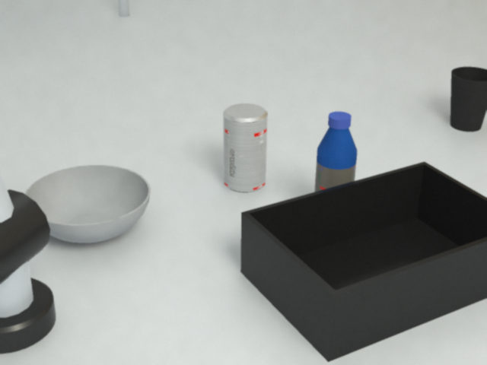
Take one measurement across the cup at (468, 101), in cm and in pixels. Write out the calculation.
True size ≈ 11.9 cm
Opposite edges: (468, 67), (468, 131)
Apparent size = 131 - 67 = 64 px
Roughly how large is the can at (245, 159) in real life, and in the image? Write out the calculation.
True size ≈ 13.2 cm
Opposite edges: (245, 103), (245, 192)
Apparent size = 192 - 103 = 89 px
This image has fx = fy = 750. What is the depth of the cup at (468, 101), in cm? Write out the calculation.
Distance from the camera = focal length × true size / apparent size = 750 × 11.9 / 64 = 139.5 cm
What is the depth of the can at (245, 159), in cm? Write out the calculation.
Distance from the camera = focal length × true size / apparent size = 750 × 13.2 / 89 = 111.2 cm
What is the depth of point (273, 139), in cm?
131.1
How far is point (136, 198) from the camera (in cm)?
106.8
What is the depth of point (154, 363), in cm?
80.5
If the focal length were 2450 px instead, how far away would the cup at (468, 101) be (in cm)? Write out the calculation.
Distance from the camera = focal length × true size / apparent size = 2450 × 11.9 / 64 = 455.5 cm
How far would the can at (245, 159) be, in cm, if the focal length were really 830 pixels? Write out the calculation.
Distance from the camera = focal length × true size / apparent size = 830 × 13.2 / 89 = 123.1 cm
